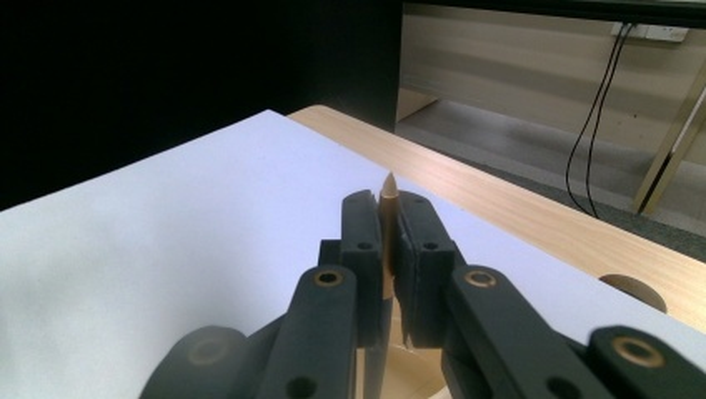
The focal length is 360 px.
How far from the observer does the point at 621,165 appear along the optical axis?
1.485m

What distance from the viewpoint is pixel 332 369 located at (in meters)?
0.047

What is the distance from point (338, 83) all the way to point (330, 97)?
0.167ft

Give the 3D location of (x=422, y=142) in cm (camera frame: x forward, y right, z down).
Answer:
(181.0, 35.3, -28.9)

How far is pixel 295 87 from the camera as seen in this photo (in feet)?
3.362

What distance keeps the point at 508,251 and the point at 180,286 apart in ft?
0.979

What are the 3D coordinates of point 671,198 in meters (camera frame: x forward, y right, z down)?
(1.328, 1.187, -0.004)

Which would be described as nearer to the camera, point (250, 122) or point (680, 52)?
point (250, 122)

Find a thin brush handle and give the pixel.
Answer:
(387, 233)

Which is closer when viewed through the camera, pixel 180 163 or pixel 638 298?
pixel 638 298

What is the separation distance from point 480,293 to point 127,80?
0.858 meters

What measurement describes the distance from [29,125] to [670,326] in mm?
925

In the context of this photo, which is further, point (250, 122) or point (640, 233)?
point (640, 233)

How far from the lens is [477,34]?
4.568 feet

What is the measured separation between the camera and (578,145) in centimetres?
140.0

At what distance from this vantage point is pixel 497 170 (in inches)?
61.19

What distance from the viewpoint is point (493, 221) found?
389mm

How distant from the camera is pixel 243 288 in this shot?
31.7 cm
